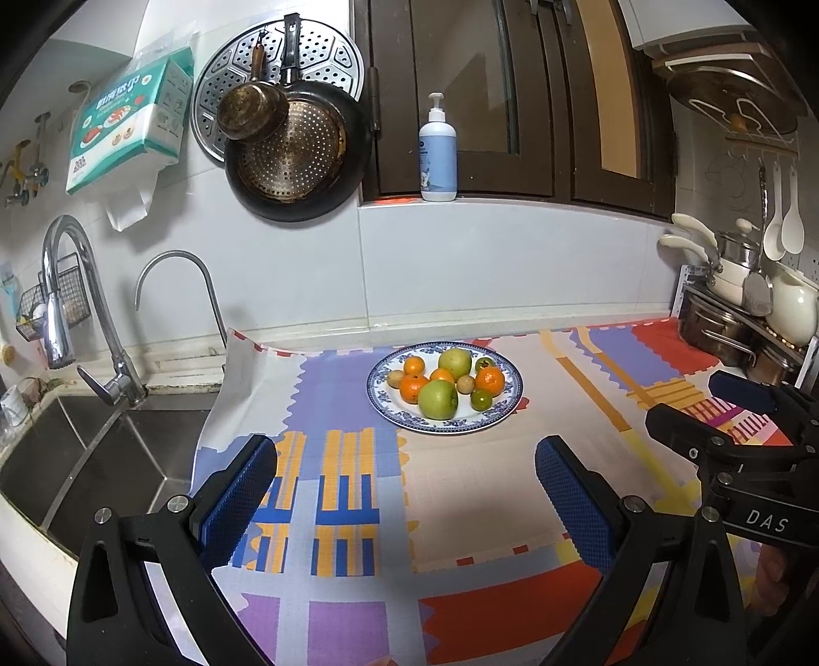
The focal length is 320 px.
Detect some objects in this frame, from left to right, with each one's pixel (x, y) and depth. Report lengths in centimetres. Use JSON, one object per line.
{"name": "black frying pan", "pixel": [310, 166], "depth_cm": 36.8}
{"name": "blue and white plate", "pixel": [387, 401], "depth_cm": 40.9}
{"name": "green apple", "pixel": [438, 399], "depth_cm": 36.2}
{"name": "green apple", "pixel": [458, 361], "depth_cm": 43.3}
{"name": "green lime", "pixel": [481, 400], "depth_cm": 38.4}

